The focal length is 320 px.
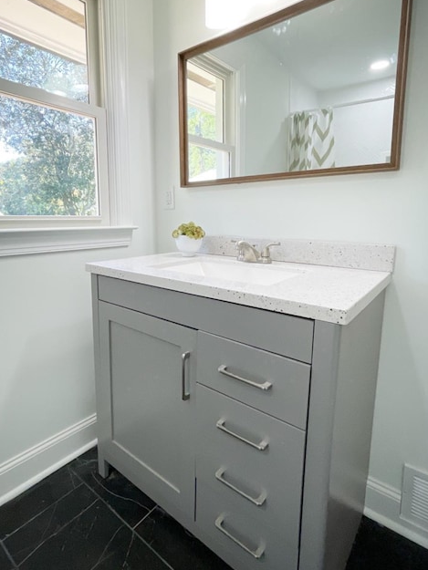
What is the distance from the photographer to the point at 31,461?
1344mm

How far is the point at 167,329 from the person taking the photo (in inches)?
38.3

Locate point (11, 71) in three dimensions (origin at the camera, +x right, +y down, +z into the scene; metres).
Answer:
(-0.77, -0.82, 1.10)

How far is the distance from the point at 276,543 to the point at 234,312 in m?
0.58

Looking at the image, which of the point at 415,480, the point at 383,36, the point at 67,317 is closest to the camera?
the point at 383,36

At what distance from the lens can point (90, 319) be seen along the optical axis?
1507 millimetres

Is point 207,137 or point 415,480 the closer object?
point 415,480

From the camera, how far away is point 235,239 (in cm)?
144

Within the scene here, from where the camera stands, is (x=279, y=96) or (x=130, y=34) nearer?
(x=279, y=96)

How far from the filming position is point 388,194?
1071 millimetres

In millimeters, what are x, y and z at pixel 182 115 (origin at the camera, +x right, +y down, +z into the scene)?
(-160, -839, 1477)

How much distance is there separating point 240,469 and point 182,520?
375 mm

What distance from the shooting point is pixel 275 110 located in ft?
4.02

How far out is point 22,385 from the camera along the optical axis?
1286mm

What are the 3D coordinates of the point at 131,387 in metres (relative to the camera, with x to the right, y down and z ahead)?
(-0.30, 0.36, 1.15)

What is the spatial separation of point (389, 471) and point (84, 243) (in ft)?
4.92

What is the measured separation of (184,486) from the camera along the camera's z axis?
3.43ft

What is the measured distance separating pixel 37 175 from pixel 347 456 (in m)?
1.46

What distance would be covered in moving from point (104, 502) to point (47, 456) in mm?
330

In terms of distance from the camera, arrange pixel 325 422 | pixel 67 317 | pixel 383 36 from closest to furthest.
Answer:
1. pixel 325 422
2. pixel 383 36
3. pixel 67 317

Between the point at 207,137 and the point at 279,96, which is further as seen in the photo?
the point at 207,137

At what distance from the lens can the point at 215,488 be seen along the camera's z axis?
961 mm

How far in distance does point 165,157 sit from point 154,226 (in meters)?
0.38
